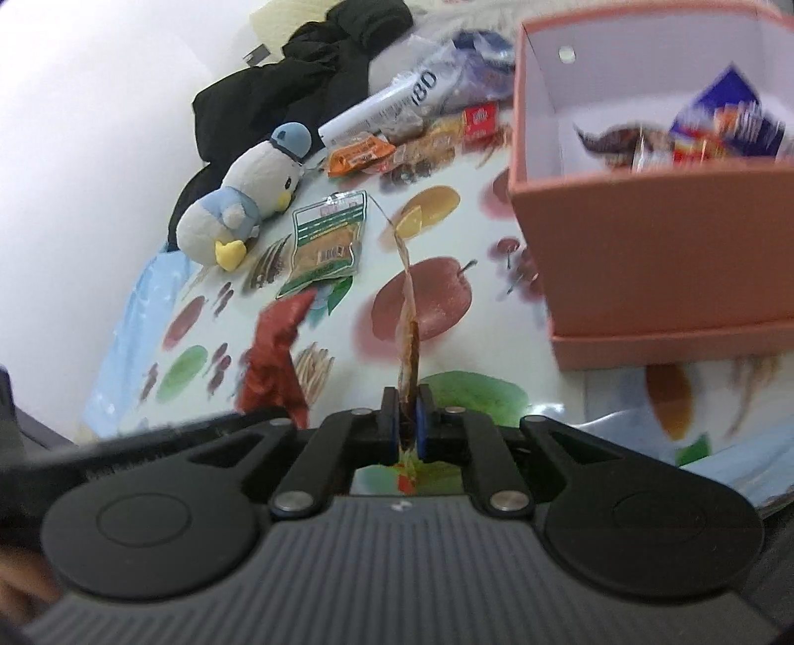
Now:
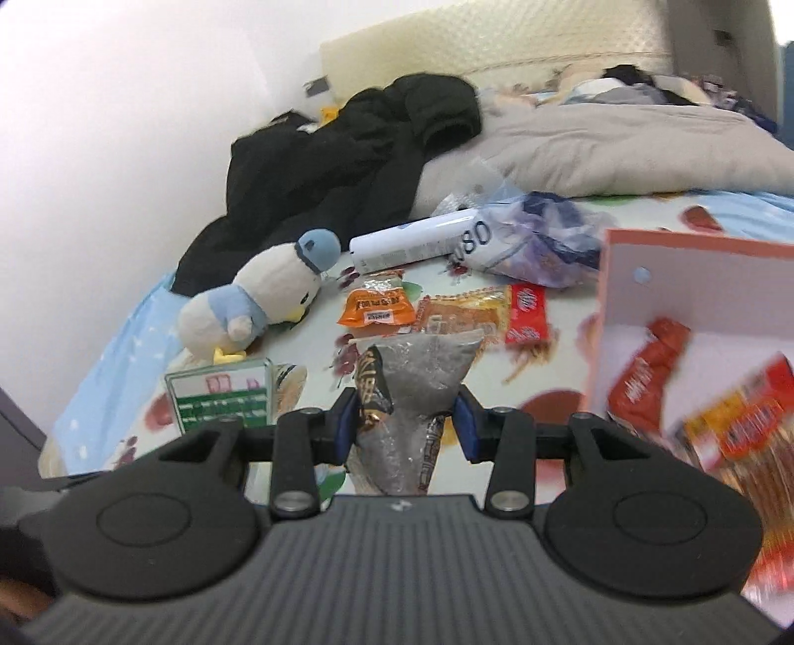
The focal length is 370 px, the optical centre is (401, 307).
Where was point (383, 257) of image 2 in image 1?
[349, 132]
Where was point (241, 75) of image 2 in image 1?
[182, 66]
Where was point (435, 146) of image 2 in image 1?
[376, 46]
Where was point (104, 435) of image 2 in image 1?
[128, 381]
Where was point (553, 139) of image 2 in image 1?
[477, 12]
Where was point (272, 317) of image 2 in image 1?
[262, 207]
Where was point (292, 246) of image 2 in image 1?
[266, 142]
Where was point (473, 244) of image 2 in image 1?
[423, 92]
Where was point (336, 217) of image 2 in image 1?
[301, 122]
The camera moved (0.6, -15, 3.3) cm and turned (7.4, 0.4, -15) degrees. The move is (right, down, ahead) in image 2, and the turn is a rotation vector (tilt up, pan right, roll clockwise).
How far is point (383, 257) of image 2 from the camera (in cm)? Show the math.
In image 1: (349, 132)
Lens distortion: too large to triangulate
Estimated depth ~ 55.0 cm
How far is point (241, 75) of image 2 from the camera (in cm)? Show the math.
In image 1: (182, 66)
Lens distortion: too large to triangulate
Estimated depth ~ 168.6 cm
